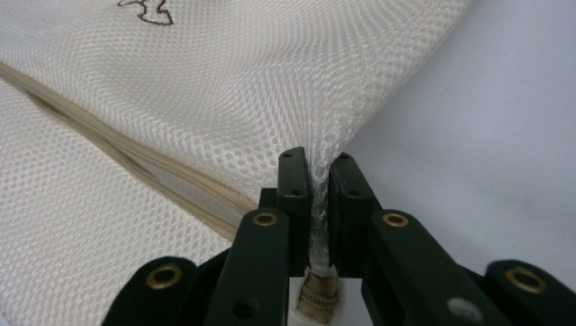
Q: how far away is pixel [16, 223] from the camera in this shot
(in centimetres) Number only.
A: 16.0
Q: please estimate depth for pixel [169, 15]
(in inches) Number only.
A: 8.2
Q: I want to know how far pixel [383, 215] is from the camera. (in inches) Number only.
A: 2.8
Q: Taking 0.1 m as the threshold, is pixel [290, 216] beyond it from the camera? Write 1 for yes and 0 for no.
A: 0
